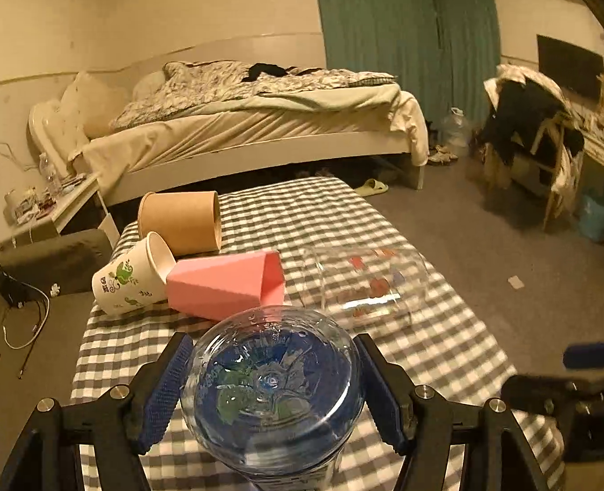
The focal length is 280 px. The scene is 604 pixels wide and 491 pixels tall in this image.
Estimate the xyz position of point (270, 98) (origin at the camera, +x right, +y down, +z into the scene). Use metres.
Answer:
(-0.130, -0.704, 1.179)

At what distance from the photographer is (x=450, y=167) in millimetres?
1987

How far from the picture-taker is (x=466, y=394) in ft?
0.532

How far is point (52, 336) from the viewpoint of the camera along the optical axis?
16.98 inches

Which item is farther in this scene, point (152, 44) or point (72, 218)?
point (152, 44)

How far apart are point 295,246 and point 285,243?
1.4cm

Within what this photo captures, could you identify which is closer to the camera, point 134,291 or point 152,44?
point 134,291

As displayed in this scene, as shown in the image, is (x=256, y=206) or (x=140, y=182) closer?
(x=256, y=206)

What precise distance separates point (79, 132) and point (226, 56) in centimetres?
161.0

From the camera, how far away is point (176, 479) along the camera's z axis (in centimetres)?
11.8

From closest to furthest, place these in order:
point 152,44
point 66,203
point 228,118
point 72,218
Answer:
point 66,203, point 72,218, point 228,118, point 152,44

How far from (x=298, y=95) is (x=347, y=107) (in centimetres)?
24.6

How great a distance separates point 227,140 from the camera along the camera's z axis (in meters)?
1.211

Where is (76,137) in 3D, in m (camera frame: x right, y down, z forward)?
(-1.250, -0.660, 1.081)

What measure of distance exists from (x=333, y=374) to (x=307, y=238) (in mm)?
259

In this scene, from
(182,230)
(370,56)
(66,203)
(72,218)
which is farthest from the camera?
(370,56)

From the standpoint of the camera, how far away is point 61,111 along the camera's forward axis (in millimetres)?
959

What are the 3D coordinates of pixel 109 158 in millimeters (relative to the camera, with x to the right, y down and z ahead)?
(-938, -458, 1074)

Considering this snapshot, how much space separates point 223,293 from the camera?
0.200 m

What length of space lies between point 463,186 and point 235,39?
234.7 centimetres

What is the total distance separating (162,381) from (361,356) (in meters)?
0.072

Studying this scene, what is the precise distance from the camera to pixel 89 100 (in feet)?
4.156

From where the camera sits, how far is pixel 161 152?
45.20 inches
